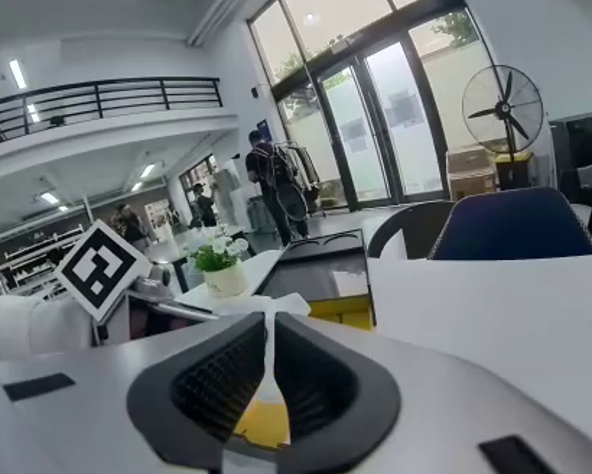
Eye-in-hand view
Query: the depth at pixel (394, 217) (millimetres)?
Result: 1023
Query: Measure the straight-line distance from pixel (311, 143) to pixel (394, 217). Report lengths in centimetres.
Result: 311.0
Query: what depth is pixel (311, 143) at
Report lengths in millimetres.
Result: 3694
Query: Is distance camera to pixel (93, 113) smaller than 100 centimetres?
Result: No
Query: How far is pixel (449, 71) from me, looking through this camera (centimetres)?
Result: 198.7
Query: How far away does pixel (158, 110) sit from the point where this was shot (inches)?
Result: 122.5
